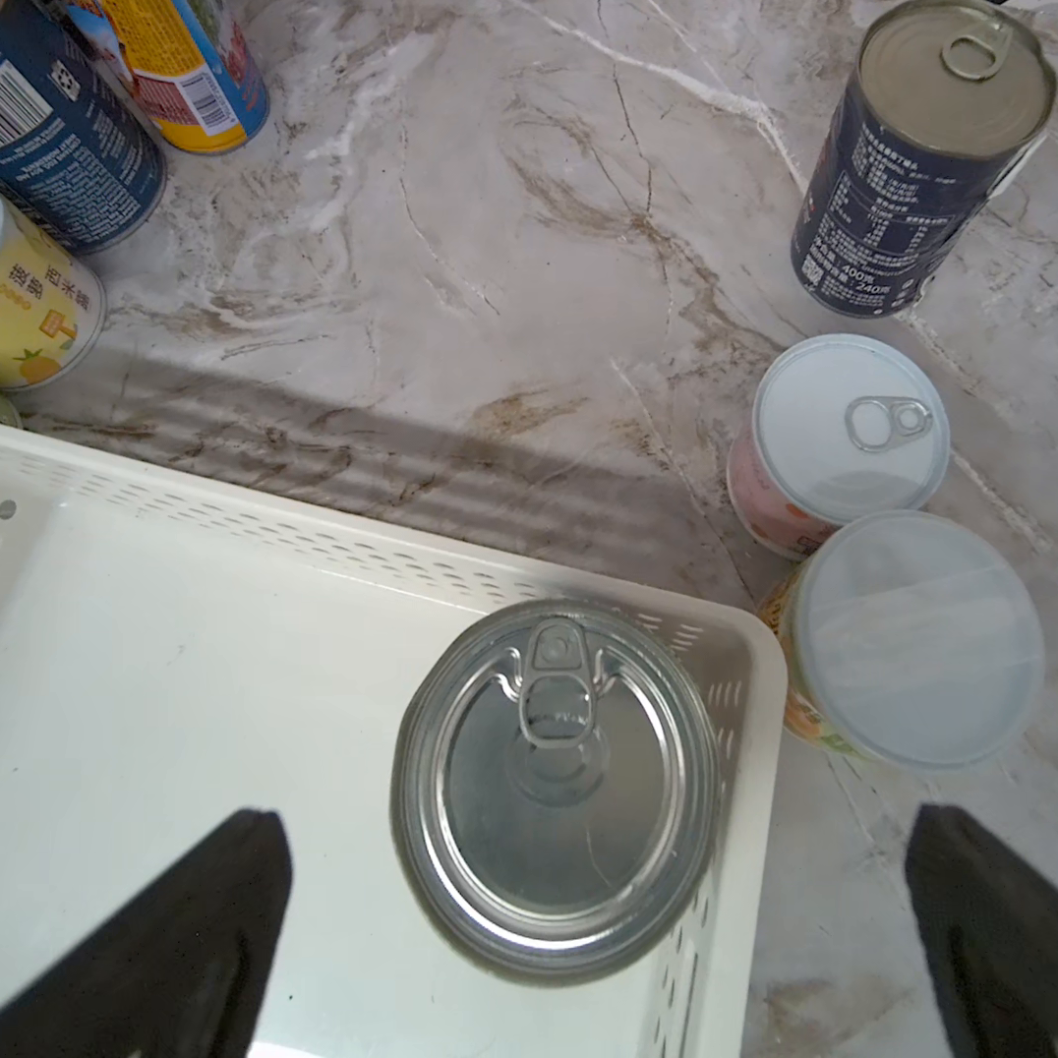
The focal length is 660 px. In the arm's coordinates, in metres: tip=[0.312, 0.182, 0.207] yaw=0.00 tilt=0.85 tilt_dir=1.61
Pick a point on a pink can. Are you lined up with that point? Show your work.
Pink can: at (842, 449)
Going straight down, the gripper lands at: (619, 803)
Error right in the image ≈ 0.083 m
Error up in the image ≈ 0.112 m
Image right, in the arm's axes = (cos(yaw), sin(yaw)) = (cos(0.00), sin(0.00)) = (1.000, 0.000)
Image up, in the arm's axes = (-sin(yaw), cos(yaw)) = (0.000, 1.000)
Move = error right * image right + error up * image up = 0.083 * (1.000, 0.000) + 0.112 * (0.000, 1.000) = (0.083, 0.112) m
Target = tip + move = (0.312, 0.182) + (0.083, 0.112) = (0.395, 0.294) m
Distance to move = sqrt(0.083^2 + 0.112^2) = 0.139 m
Lined up (within 0.02 m)? 0.139 >= 0.02, so no
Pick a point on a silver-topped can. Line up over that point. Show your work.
Silver-topped can: at (553, 765)
Going straight down, the gripper lands at: (619, 803)
Error right in the image ≈ -0.018 m
Error up in the image ≈ 0.008 m
Image right, in the arm's axes = (cos(yaw), sin(yaw)) = (cos(0.00), sin(0.00)) = (1.000, 0.000)
Image up, in the arm's axes = (-sin(yaw), cos(yaw)) = (0.000, 1.000)
Move = error right * image right + error up * image up = -0.018 * (1.000, 0.000) + 0.008 * (0.000, 1.000) = (-0.018, 0.008) m
Target = tip + move = (0.312, 0.182) + (-0.018, 0.008) = (0.294, 0.190) m
Distance to move = sqrt((-0.018)^2 + 0.008^2) = 0.01970 m
Already lined up (within 0.02 m)? 0.01970 < 0.02, so yes
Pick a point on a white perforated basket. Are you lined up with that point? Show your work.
White perforated basket: at (114, 650)
Going straight down, the gripper lands at: (619, 803)
Error right in the image ≈ -0.222 m
Error up in the image ≈ 0.048 m
Image right, in the arm's axes = (cos(yaw), sin(yaw)) = (cos(0.00), sin(0.00)) = (1.000, 0.000)
Image up, in the arm's axes = (-sin(yaw), cos(yaw)) = (0.000, 1.000)
Move = error right * image right + error up * image up = -0.222 * (1.000, 0.000) + 0.048 * (0.000, 1.000) = (-0.222, 0.048) m
Target = tip + move = (0.312, 0.182) + (-0.222, 0.048) = (0.090, 0.230) m
Distance to move = sqrt((-0.222)^2 + 0.048^2) = 0.227 m
Lined up (within 0.02 m)? 0.227 >= 0.02, so no
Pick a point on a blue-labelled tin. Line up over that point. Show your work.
Blue-labelled tin: at (946, 101)
Going straight down, the gripper lands at: (619, 803)
Error right in the image ≈ 0.122 m
Error up in the image ≈ 0.223 m
Image right, in the arm's axes = (cos(yaw), sin(yaw)) = (cos(0.00), sin(0.00)) = (1.000, 0.000)
Image up, in the arm's axes = (-sin(yaw), cos(yaw)) = (0.000, 1.000)
Move = error right * image right + error up * image up = 0.122 * (1.000, 0.000) + 0.223 * (0.000, 1.000) = (0.122, 0.223) m
Target = tip + move = (0.312, 0.182) + (0.122, 0.223) = (0.434, 0.405) m
Distance to move = sqrt(0.122^2 + 0.223^2) = 0.254 m
Already lined up (within 0.02 m)? 0.254 >= 0.02, so no
